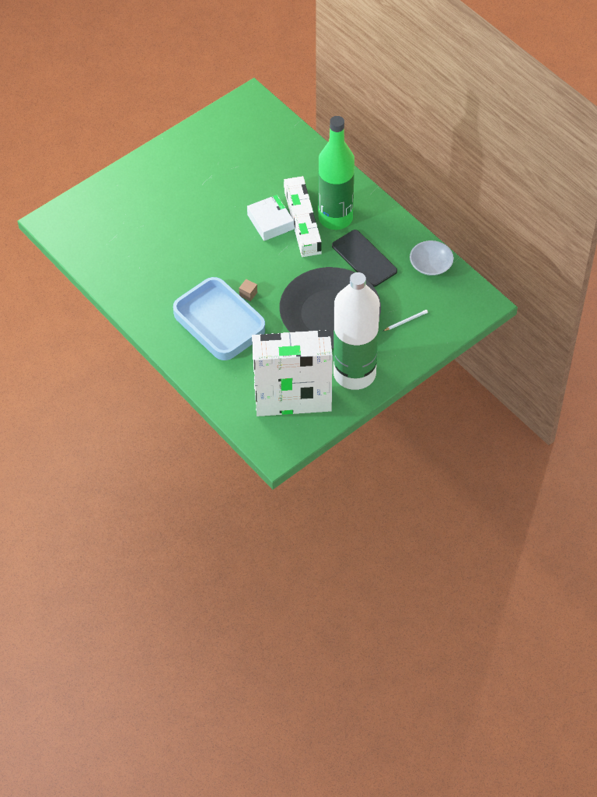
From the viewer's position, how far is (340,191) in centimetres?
362.2

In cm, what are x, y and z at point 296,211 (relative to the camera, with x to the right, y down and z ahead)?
(-0.4, -40.6, 370.4)

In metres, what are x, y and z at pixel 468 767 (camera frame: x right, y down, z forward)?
(0.379, 0.823, 3.804)

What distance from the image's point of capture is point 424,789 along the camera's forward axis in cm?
377.6

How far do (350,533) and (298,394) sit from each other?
0.823 metres

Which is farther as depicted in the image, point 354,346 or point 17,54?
point 17,54

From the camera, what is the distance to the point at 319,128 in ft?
14.148

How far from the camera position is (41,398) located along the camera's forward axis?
4373 mm

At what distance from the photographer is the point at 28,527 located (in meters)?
4.159

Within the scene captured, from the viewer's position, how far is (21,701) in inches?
153.62

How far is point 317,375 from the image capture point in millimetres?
3350

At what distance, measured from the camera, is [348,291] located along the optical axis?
327.7cm

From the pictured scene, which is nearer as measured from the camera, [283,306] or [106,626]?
[283,306]

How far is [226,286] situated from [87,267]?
1.026 ft

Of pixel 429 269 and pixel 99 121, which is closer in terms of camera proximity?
pixel 429 269

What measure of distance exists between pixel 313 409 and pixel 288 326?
0.207 m

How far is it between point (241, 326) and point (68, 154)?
1475 millimetres
